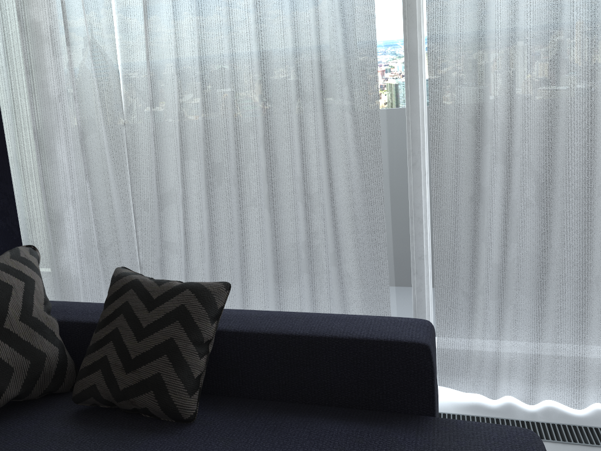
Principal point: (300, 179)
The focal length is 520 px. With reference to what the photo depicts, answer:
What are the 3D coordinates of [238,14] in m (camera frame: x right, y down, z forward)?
(-0.25, -0.66, 2.08)

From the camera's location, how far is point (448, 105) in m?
1.86

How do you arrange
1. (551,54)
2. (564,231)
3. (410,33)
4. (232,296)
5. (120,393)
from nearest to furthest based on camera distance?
(120,393) → (551,54) → (564,231) → (410,33) → (232,296)

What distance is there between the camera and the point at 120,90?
7.35ft

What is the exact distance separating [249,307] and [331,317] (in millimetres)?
733

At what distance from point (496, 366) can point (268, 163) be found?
1149 millimetres

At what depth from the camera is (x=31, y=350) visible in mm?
1515

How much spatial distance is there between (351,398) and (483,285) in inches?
29.1

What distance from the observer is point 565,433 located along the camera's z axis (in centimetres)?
179

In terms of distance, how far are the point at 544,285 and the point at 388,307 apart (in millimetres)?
581

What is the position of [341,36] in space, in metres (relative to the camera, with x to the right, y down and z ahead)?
(0.16, -0.54, 1.96)

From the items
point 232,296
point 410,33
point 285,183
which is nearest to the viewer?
point 410,33

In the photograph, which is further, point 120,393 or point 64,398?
point 64,398

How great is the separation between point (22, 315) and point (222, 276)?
0.85 m

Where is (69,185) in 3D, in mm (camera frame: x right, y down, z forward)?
(-1056, 30, 2371)

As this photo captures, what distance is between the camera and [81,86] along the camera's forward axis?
2271 mm

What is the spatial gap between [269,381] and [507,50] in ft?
4.36

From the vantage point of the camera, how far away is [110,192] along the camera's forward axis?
7.75 feet

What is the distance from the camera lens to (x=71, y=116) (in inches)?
92.3

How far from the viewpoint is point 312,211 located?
82.3 inches

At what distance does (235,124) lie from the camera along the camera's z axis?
211cm

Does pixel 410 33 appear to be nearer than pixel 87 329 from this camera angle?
No

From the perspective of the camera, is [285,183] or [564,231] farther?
[285,183]
